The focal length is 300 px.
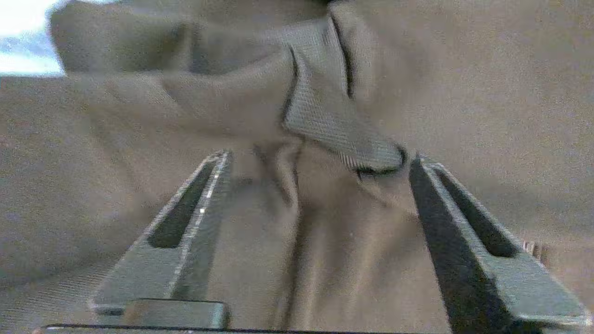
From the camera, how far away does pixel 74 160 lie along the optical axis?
0.163 m

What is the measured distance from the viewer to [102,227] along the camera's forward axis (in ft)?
0.565

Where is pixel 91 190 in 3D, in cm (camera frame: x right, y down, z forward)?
(-11.5, 1.1, 16.7)

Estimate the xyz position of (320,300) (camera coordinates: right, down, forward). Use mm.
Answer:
(15, 87, 203)

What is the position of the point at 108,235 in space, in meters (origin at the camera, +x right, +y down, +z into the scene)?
(-0.110, 0.037, 0.174)

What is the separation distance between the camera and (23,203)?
0.507ft

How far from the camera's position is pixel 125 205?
0.573 ft

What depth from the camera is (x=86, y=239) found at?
169 millimetres

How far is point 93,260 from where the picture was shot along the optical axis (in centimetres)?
17.3

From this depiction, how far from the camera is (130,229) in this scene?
0.178 metres

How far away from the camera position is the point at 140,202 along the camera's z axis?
175 millimetres

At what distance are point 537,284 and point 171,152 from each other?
0.166m

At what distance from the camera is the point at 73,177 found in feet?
0.536
